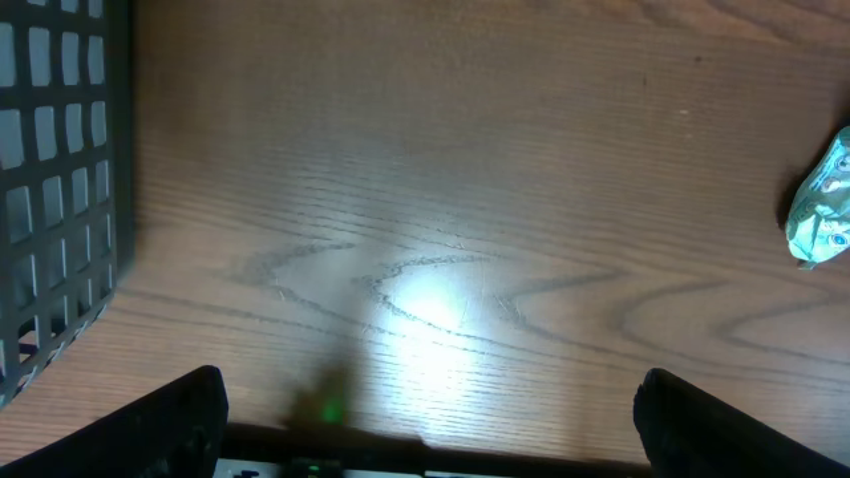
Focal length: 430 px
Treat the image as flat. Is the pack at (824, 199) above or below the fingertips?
above
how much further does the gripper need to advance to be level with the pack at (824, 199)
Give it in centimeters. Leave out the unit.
22.1
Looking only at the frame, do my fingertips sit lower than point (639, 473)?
no
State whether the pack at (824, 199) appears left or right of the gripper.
right
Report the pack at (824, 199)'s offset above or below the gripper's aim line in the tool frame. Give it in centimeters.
down: 3.8
